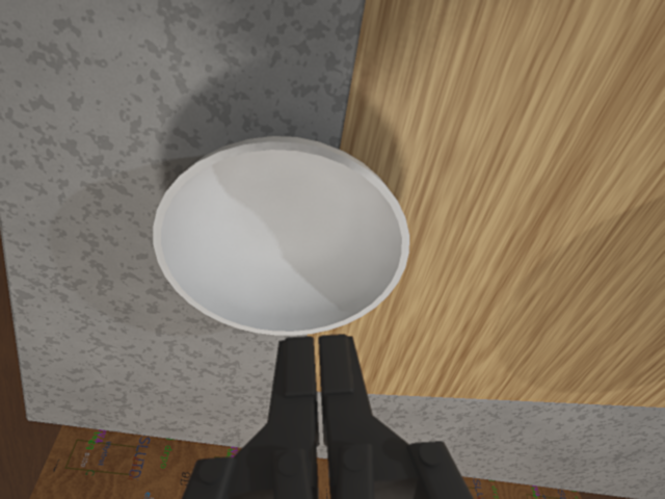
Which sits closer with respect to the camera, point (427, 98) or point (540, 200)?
point (427, 98)

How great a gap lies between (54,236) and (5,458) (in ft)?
8.60

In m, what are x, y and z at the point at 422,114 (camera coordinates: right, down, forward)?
(0.037, -0.055, 0.177)

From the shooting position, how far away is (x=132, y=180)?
0.632 ft

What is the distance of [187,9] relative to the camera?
0.15m

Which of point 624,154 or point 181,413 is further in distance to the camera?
point 181,413

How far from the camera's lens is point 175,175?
0.19 metres

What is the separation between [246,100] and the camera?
0.561 ft

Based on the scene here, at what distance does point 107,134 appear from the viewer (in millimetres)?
178

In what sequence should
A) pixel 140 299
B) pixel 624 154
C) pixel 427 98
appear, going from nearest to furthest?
pixel 427 98, pixel 624 154, pixel 140 299

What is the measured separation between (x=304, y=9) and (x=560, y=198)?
0.470 ft

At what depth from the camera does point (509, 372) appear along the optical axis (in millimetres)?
304

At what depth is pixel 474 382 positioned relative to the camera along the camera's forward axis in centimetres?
31.0

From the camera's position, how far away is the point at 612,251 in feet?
0.76

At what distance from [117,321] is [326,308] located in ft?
0.42

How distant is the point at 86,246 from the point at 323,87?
14.2 centimetres

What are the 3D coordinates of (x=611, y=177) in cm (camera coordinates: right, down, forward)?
(12.8, -3.3, 20.0)
